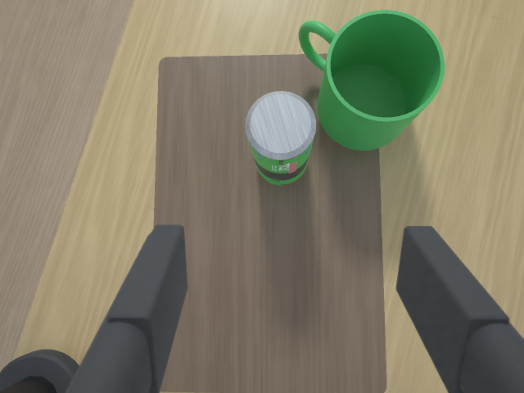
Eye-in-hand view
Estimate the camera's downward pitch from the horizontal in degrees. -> 82 degrees
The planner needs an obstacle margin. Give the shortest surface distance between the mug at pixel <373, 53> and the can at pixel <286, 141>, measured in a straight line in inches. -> 1 in
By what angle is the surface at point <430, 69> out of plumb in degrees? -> 0 degrees
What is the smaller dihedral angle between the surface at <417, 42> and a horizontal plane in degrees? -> 90 degrees
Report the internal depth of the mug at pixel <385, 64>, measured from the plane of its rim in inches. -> 4 in
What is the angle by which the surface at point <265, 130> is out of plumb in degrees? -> 90 degrees
